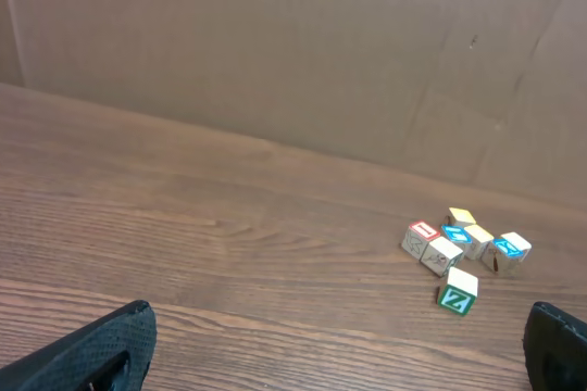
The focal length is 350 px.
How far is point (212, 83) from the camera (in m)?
0.572
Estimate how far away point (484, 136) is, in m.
0.616
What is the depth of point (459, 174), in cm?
65.1
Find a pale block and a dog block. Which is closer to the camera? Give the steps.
Pale block: at (440, 256), depth ≈ 39.3 cm
Dog block: at (458, 294), depth ≈ 34.7 cm
Comparison: 34.7 < 39.3
Closer: dog block
